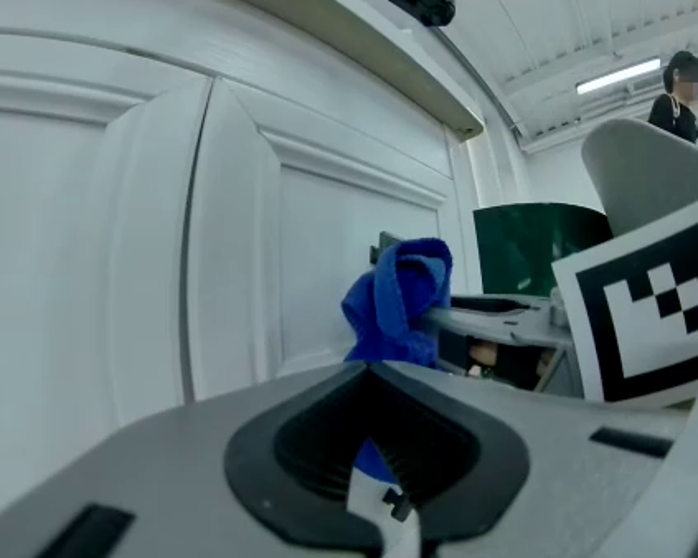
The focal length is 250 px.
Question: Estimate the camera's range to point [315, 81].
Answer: around 16.7 cm

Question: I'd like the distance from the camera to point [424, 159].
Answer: around 26.5 cm

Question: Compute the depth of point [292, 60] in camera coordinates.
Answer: around 15.2 cm

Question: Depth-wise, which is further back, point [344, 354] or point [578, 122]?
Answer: point [578, 122]

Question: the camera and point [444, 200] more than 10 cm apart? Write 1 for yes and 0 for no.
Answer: 1

